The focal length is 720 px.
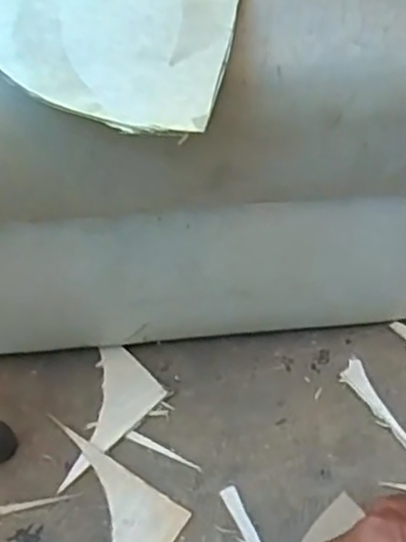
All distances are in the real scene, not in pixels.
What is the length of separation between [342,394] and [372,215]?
166mm

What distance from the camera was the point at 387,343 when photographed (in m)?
0.614

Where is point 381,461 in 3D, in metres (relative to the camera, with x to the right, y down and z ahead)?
(0.136, 0.146, 0.549)

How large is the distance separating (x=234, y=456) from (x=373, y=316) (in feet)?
0.554

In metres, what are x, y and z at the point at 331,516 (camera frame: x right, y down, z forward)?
(0.086, 0.165, 0.481)

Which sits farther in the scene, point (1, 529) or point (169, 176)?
point (1, 529)

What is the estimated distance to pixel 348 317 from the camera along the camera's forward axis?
60.8 centimetres

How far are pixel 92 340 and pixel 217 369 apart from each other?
0.354 feet

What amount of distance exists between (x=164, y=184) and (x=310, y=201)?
0.323 feet

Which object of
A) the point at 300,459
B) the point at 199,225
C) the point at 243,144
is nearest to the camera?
the point at 243,144

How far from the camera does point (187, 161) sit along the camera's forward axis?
1.413ft

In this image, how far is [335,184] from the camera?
0.459 m

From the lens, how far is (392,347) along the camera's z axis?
0.611 meters

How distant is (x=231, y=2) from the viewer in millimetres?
392

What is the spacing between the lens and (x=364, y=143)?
1.397ft

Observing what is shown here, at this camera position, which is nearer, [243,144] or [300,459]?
[243,144]

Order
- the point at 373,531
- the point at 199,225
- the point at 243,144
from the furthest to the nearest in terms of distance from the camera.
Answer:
the point at 199,225 > the point at 243,144 > the point at 373,531

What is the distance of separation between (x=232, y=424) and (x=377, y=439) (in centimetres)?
11.3

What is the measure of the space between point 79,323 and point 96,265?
7.1cm

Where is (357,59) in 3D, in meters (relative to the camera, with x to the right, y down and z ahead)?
(0.086, -0.118, 0.402)

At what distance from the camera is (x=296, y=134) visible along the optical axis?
416 mm

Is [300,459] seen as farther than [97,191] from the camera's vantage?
Yes

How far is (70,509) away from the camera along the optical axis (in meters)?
0.533
